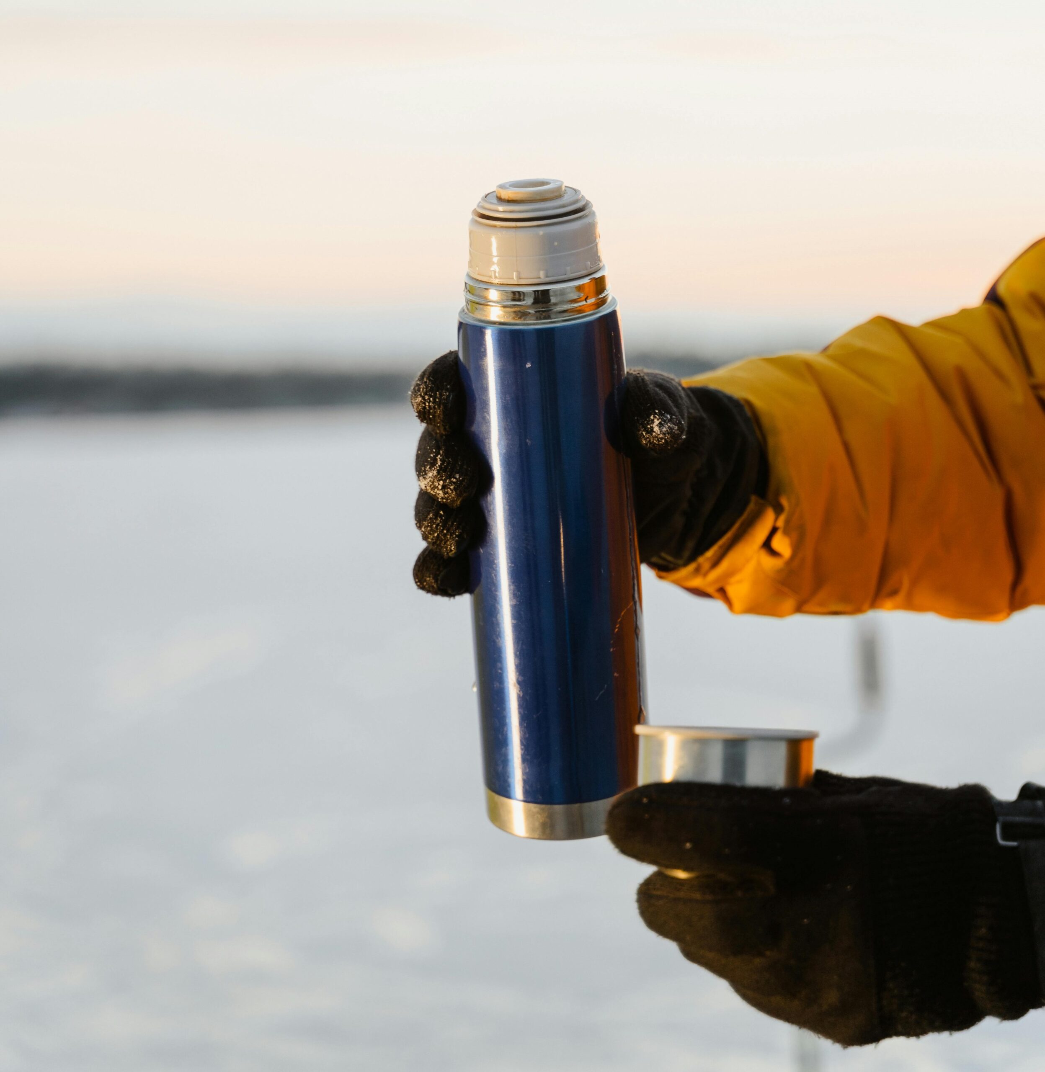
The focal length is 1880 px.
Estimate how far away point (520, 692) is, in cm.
77.2
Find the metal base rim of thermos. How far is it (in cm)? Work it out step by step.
Position in the image: (549, 818)
Edges: (487, 813), (605, 821)
Apparent size = sqrt((605 - 487)^2 + (821 - 813)^2) = 118 px
Real size: about 4.9 cm
Distance from the camera = focal length * real size / apparent size = 1880 * 4.9 / 118 = 78.1 cm
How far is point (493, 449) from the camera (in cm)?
75.6
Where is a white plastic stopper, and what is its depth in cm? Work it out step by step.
Position in the image: (533, 235)
Edges: (468, 240), (598, 230)
Apparent size = sqrt((598 - 468)^2 + (240 - 230)^2) = 130 px
Real size: about 5.0 cm
Distance from the camera = focal length * real size / apparent size = 1880 * 5.0 / 130 = 72.3 cm
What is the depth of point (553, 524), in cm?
75.5
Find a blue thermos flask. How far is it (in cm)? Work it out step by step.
Position in the image: (550, 517)
Edges: (534, 179), (566, 833)
Apparent size = sqrt((566 - 534)^2 + (833 - 179)^2) = 655 px
Real size: about 26.4 cm
Distance from the camera = focal length * real size / apparent size = 1880 * 26.4 / 655 = 75.8 cm
